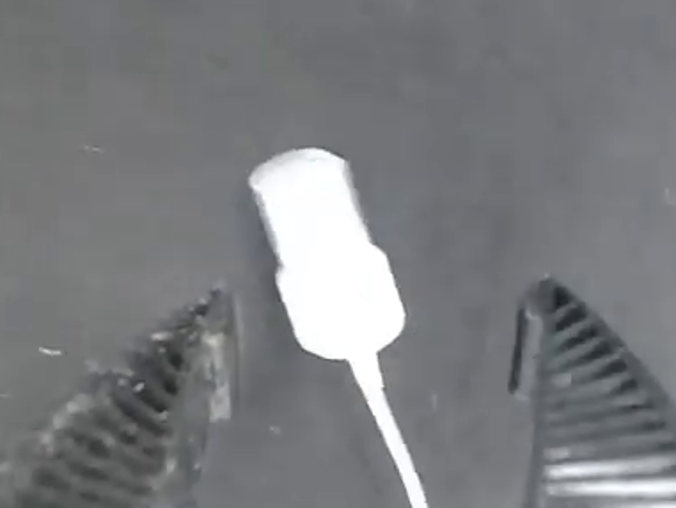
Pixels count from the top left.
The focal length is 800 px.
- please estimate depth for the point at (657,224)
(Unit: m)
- 0.220 m
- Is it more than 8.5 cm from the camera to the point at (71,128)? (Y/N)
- Y
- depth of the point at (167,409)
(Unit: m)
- 0.101 m
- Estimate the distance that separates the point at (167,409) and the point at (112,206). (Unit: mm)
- 75 mm
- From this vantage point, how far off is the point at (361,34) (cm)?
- 16.6 cm
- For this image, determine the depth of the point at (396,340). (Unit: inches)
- 8.1 in
